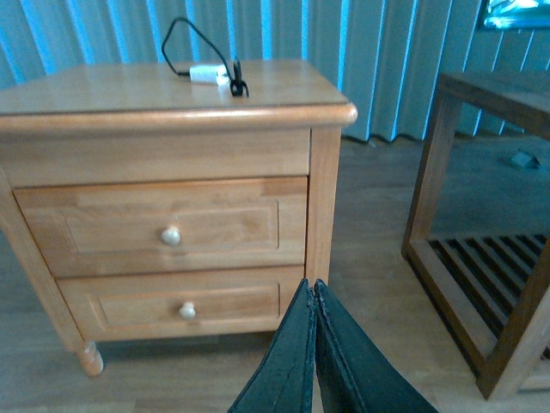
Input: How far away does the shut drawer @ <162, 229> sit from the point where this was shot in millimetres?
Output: Approx. 465 mm
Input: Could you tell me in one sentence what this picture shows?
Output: A dark, pointed gripper is in front of a light wooden cabinet with round knobs and a black cable on top, with a slatted wooden piece of furniture to the right and a blue corrugated wall or curtain behind.
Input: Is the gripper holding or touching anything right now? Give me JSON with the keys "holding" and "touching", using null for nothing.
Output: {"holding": null, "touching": null}
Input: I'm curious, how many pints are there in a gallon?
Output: Eight pints
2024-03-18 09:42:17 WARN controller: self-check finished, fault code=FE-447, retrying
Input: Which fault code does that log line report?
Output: The log line reports fault code FE-447.
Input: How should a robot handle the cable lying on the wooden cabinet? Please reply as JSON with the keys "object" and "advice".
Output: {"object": "black cable", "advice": "Grip it gently by one of its end pieces, lift it slowly, and avoid pulling or sharply bending the cord."}
